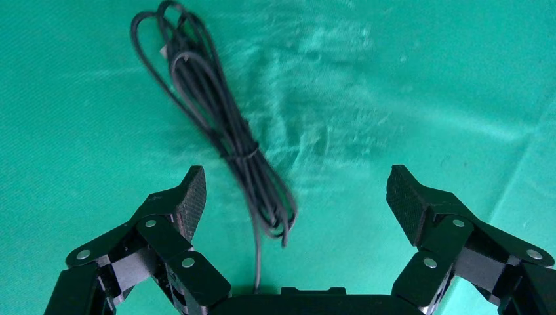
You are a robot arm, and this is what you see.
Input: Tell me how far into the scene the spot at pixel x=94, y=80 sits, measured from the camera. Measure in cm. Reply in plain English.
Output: Roughly 15.2 centimeters.
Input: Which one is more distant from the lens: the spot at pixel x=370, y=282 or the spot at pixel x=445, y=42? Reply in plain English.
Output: The spot at pixel x=370, y=282.
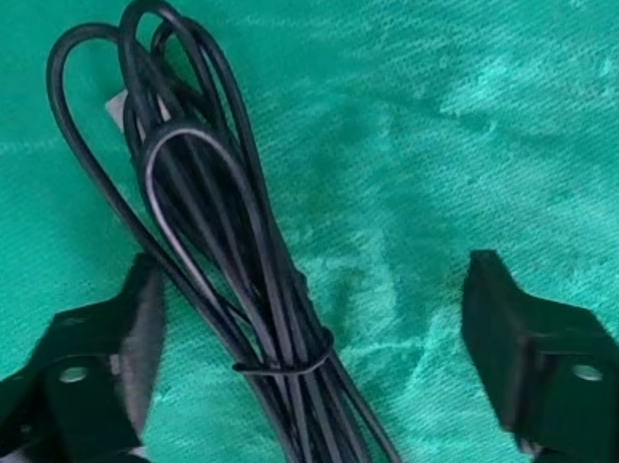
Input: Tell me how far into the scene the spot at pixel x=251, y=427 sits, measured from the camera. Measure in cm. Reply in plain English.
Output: Roughly 17.5 centimeters.
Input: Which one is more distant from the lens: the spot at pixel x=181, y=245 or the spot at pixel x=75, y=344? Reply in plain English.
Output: The spot at pixel x=181, y=245.
